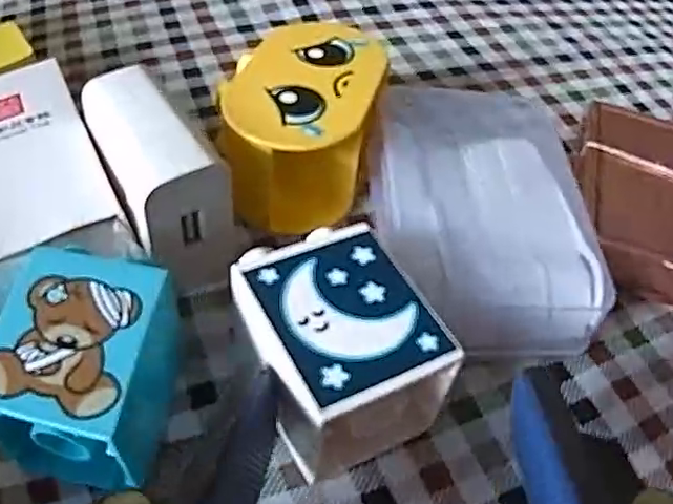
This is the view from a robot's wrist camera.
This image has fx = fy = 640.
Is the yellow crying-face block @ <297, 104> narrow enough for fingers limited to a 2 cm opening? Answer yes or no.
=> no
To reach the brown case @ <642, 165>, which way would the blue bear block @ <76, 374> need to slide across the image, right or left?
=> right
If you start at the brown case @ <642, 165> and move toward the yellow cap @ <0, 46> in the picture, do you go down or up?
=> up
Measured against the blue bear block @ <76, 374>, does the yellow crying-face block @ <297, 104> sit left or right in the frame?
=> right
